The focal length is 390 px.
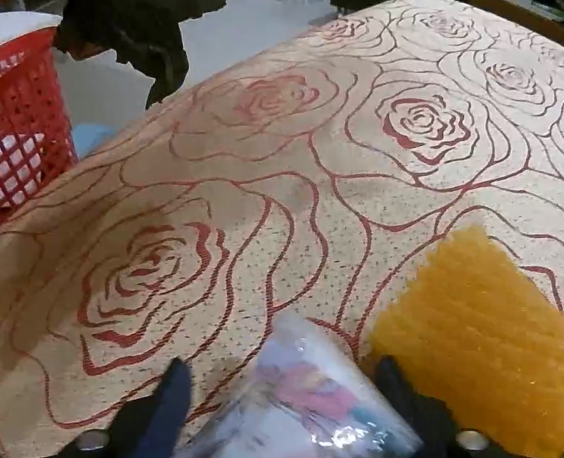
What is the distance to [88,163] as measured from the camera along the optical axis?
0.210 metres

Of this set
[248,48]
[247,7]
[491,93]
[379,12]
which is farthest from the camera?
[247,7]

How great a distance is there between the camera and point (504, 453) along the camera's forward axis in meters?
0.062

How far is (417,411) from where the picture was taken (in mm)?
80

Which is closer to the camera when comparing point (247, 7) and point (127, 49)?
point (127, 49)

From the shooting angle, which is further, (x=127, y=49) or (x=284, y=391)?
(x=127, y=49)

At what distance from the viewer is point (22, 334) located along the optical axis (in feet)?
0.455

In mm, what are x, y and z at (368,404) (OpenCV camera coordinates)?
(20, 40, 81)

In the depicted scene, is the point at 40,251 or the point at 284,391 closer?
the point at 284,391

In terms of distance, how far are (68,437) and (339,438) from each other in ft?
0.340

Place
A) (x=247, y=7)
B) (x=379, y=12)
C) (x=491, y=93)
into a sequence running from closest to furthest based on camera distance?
(x=491, y=93)
(x=379, y=12)
(x=247, y=7)

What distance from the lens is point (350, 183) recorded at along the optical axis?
0.190 meters

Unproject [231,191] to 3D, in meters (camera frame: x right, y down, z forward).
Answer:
(-0.025, -0.019, 0.188)

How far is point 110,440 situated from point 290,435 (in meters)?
0.040

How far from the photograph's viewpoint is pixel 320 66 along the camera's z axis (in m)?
0.275

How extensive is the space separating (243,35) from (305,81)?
123.7cm

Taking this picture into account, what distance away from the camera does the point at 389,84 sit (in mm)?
258

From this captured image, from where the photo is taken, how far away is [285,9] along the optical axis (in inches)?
59.72

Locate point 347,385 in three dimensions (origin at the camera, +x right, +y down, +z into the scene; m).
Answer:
(0.015, 0.037, 0.085)

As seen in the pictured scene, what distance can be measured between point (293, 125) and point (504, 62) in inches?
9.63

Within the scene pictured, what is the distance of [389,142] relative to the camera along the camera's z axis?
0.211 meters

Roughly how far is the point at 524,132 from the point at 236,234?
21.0 cm

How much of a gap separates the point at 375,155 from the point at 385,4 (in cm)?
31.5
